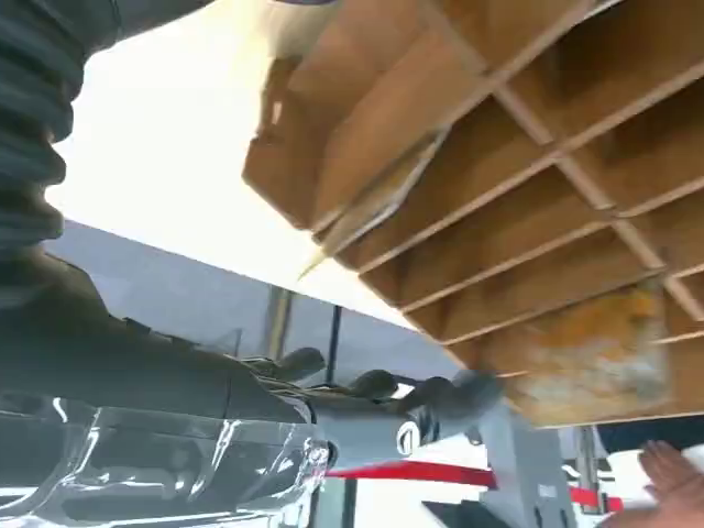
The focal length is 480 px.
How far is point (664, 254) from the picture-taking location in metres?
0.131

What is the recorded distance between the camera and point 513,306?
0.568ft

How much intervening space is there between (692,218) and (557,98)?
0.053m

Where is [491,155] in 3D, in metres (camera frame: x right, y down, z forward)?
(0.041, -0.032, 0.139)

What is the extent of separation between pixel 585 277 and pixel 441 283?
51mm

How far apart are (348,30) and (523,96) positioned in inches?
3.43

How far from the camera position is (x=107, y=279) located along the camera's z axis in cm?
241.9

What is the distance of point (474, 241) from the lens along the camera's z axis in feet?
0.552

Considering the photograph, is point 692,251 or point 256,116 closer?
point 692,251

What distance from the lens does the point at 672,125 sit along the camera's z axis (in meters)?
0.117

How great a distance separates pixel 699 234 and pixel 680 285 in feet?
0.051

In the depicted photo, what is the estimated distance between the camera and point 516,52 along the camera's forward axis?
0.104 meters

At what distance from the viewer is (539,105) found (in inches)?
4.56

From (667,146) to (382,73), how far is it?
0.348 ft

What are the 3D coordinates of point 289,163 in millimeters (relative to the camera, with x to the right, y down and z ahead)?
(-25, -41, 197)

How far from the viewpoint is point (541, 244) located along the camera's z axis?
14.1 cm

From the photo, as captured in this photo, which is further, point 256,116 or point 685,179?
point 256,116

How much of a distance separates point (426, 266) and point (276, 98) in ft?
0.313

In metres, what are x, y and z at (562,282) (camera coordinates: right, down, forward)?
(0.072, 0.006, 0.158)

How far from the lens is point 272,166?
0.628ft
